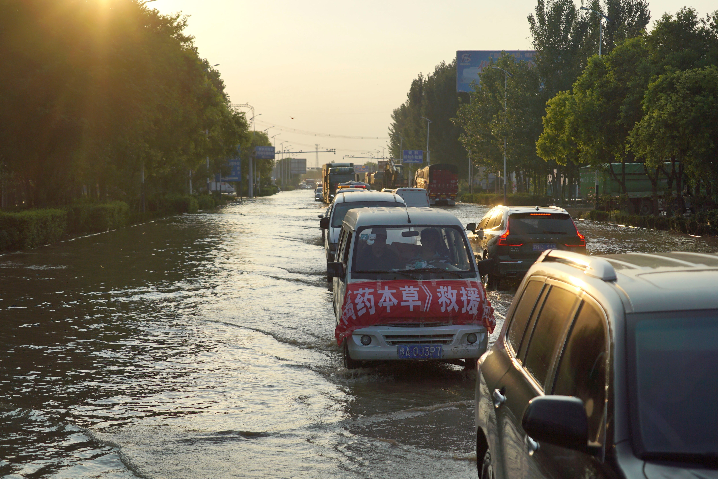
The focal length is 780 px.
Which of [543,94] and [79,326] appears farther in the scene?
[543,94]

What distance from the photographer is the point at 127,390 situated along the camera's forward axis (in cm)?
759

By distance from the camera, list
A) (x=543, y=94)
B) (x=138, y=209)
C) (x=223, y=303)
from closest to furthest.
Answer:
(x=223, y=303) < (x=138, y=209) < (x=543, y=94)

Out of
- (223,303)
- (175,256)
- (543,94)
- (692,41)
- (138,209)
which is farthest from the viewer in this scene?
(543,94)

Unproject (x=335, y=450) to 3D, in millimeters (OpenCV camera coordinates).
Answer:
(-177, 1578, 5824)

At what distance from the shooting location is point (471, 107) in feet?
243

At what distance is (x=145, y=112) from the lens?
2819 centimetres

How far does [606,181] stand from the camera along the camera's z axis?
44312mm

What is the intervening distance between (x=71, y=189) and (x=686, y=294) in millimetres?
34259

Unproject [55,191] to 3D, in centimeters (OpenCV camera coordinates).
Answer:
(-1091, -171, 2794)

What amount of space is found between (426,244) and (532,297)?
500 cm

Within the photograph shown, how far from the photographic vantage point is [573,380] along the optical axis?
285cm

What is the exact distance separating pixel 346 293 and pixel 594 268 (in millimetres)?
5246

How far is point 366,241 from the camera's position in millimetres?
8641

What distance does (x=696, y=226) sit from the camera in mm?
27969

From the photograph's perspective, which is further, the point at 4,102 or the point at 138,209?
the point at 138,209

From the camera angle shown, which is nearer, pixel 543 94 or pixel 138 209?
pixel 138 209

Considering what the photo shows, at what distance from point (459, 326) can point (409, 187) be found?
31.0 metres

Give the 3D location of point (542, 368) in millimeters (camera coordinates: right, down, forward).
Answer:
(766, 537, 3242)

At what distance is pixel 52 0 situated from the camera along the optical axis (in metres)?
23.1

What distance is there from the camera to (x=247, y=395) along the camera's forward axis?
7.44m

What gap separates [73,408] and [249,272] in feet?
34.7

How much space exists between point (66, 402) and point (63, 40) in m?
18.9
